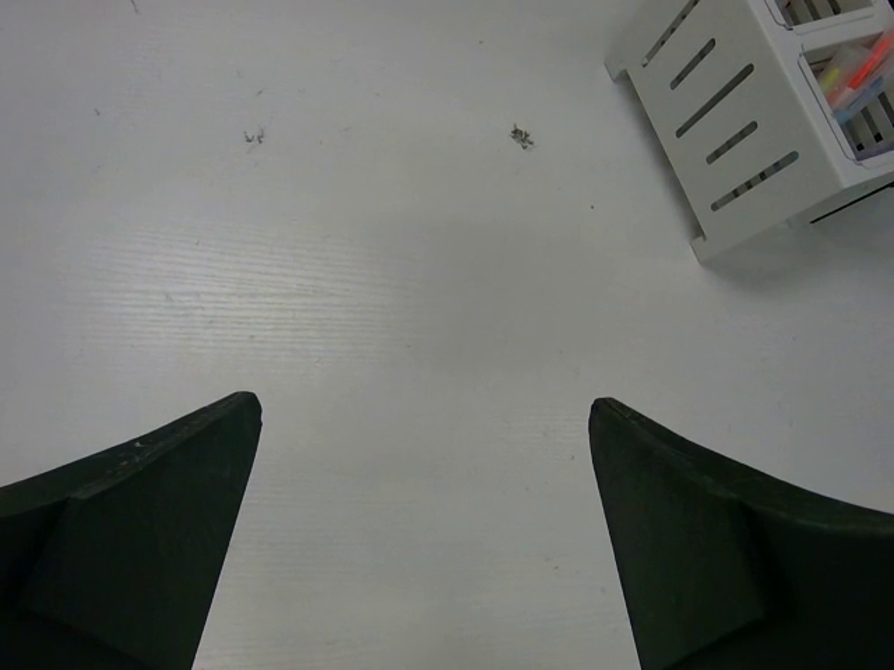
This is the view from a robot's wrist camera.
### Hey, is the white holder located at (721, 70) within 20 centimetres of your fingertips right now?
No.

